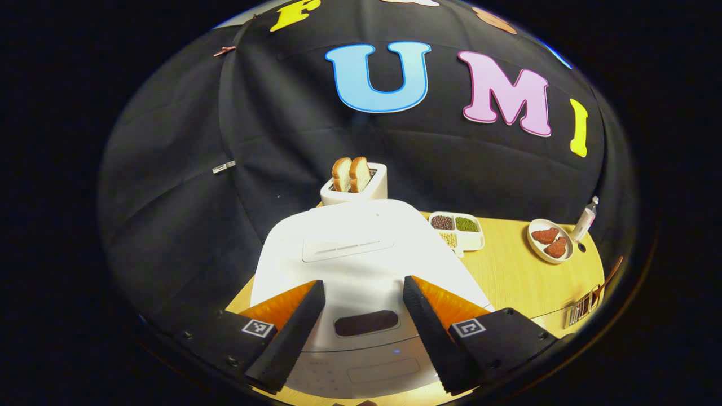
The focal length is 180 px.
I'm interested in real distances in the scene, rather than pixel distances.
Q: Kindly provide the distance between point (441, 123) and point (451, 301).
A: 20.1 inches
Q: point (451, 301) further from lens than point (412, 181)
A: no
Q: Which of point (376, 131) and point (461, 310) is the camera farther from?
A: point (376, 131)
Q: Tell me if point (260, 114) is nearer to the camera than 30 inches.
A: yes
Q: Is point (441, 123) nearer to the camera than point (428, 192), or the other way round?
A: point (441, 123)
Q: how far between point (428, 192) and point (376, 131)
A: 11.0 inches
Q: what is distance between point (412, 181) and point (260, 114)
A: 24.5 inches
